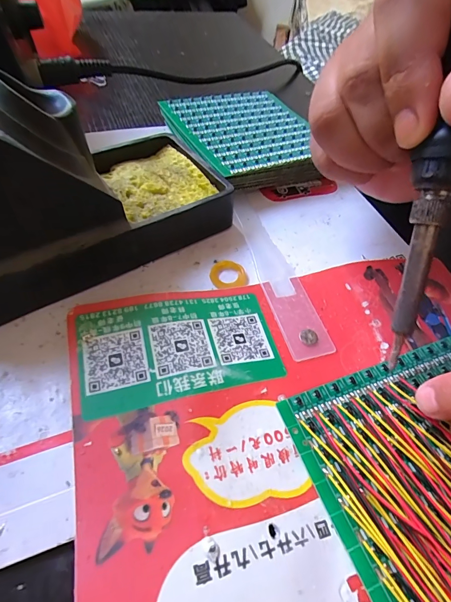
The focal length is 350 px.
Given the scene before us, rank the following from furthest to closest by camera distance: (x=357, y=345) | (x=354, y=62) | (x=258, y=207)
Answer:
(x=258, y=207) → (x=357, y=345) → (x=354, y=62)

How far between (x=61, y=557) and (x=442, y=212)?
0.167 m

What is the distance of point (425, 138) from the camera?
4.52 inches

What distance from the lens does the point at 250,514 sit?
111 mm

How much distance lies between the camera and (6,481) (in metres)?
0.113

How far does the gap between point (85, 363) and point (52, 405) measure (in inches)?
0.74

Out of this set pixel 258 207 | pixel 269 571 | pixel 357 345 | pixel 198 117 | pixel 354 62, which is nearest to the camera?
pixel 269 571

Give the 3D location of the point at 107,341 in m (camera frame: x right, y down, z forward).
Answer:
(-0.048, 0.017, 0.141)

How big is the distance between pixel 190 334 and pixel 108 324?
1.36 inches

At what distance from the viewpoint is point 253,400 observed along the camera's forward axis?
135mm

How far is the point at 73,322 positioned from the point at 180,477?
0.075m

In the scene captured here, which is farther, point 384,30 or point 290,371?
point 290,371

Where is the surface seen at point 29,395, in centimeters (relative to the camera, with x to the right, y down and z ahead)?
(-7.4, 3.6, 13.1)

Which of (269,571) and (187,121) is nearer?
(269,571)

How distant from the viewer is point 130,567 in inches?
3.90

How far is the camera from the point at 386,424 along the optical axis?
13.3cm

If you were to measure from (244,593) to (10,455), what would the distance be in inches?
3.41

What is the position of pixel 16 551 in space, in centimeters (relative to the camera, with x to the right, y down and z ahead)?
(-6.2, 7.4, 10.3)

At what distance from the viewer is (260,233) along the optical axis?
0.653 ft

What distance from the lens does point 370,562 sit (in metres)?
0.106

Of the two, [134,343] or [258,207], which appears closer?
[134,343]

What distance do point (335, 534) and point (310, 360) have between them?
0.063m

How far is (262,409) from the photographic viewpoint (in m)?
0.134
